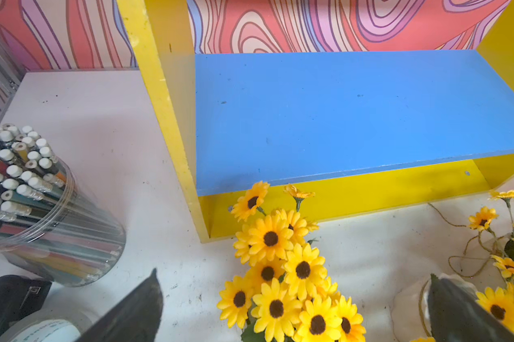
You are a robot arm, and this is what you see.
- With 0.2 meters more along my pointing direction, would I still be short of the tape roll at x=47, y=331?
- No
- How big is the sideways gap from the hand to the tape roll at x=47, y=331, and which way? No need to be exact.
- 26 centimeters to the left
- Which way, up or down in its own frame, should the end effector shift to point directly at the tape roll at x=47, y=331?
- Down
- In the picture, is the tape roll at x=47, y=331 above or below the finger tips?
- Below
